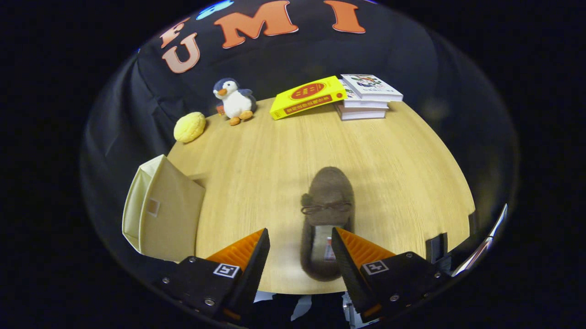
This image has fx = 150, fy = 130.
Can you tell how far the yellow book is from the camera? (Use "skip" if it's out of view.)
16.4 inches
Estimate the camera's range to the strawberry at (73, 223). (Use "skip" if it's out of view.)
skip
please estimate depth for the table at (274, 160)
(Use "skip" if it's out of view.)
15.1 inches
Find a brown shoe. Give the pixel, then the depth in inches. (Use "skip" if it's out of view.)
(328, 201), 8.4 inches
